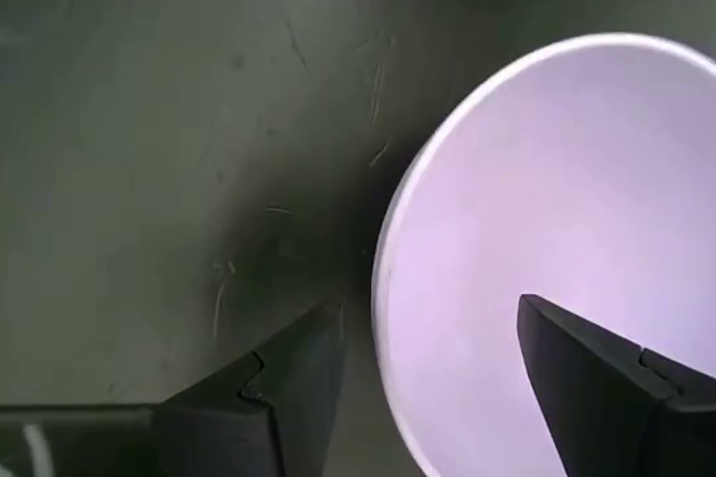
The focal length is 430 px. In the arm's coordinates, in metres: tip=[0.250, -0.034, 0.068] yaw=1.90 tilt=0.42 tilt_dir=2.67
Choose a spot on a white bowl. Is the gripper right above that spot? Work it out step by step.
White bowl: at (599, 192)
Going straight down, the gripper lands at: (360, 273)
Gap right in the image ≈ 0.096 m
Gap up in the image ≈ 0.036 m
Image right, in the arm's axes = (cos(yaw), sin(yaw)) = (cos(1.90), sin(1.90)) = (-0.323, 0.946)
Image up, in the arm's axes = (-sin(yaw), cos(yaw)) = (-0.946, -0.323)
Move = gap right * image right + gap up * image up = 0.096 * (-0.323, 0.946) + 0.036 * (-0.946, -0.323) = (-0.065, 0.079) m
New position = tip + move = (0.250, -0.034) + (-0.065, 0.079) = (0.185, 0.045) m
Length of the move = sqrt((-0.065)^2 + 0.079^2) = 0.102 m
Lined up (within 0.02 m)? 0.102 >= 0.02, so no
